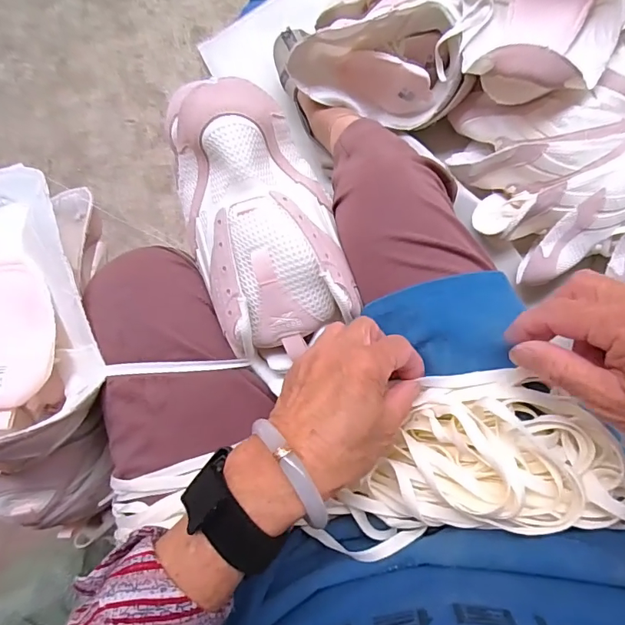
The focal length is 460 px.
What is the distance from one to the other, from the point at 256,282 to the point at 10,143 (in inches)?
33.29

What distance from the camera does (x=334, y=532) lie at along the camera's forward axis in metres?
0.323

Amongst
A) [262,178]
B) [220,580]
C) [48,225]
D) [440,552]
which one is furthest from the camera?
[48,225]

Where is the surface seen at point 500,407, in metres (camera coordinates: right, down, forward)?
(0.115, 0.058, 0.281)

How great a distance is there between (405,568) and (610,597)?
0.120 metres

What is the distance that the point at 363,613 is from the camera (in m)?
0.253

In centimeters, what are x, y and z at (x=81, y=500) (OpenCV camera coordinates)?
(-21.3, 17.3, 42.3)

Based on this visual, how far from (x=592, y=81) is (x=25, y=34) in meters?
1.054

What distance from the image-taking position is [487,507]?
0.270 m

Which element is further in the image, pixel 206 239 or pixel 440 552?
pixel 206 239

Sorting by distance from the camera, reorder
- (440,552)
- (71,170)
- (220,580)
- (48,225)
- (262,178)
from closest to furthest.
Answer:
1. (220,580)
2. (440,552)
3. (262,178)
4. (48,225)
5. (71,170)

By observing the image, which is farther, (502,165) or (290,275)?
(502,165)

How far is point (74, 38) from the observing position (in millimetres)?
923

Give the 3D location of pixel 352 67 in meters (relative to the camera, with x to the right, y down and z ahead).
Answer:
(0.056, -0.339, 0.636)

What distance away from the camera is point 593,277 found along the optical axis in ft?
0.863

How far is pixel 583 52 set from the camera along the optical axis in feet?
1.829

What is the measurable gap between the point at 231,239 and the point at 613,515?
29.8 cm

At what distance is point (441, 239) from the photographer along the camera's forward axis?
0.332m

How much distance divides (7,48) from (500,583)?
1.228 meters

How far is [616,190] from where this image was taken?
0.554 m

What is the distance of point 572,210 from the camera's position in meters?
0.571

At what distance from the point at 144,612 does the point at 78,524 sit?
1.069 ft

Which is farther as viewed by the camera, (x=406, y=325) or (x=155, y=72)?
(x=155, y=72)
